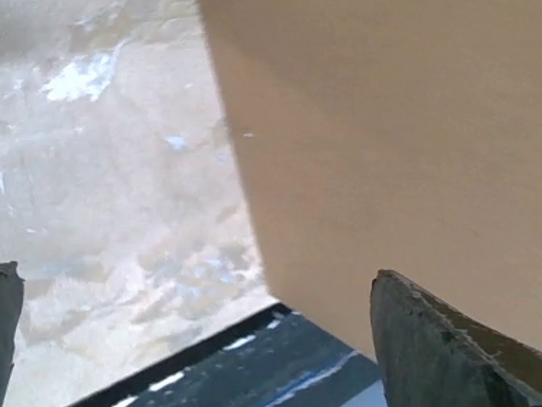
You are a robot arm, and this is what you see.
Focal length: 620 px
The z-distance from the camera to the spot at pixel column 423, row 15 is 14.6 cm.
Judging by eye, the spot at pixel column 420, row 132 is 17.2 cm from the camera.
The camera's distance to the spot at pixel column 116, row 380 is greater than its distance to the spot at pixel column 5, row 166 by 8.1 cm.
The spot at pixel column 420, row 132 and the spot at pixel column 5, row 166 sit about 12.4 cm from each other.
In camera coordinates, the spot at pixel column 529, row 386 has a depth of 8.3 cm.
A string stretched from the spot at pixel column 116, row 380 to the spot at pixel column 407, row 322 would measure 18.0 cm.
